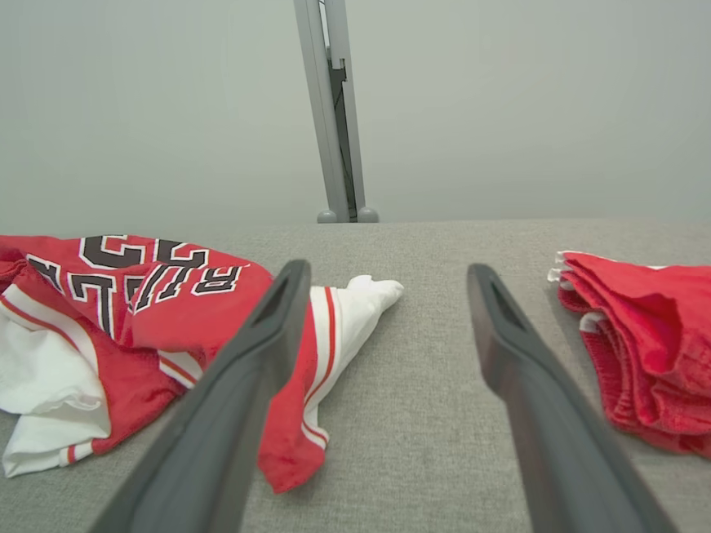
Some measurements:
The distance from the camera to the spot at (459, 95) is 61.4 cm.
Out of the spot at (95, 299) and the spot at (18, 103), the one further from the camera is the spot at (18, 103).
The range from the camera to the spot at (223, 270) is 29.5 cm.
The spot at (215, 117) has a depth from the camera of 69.1 cm.
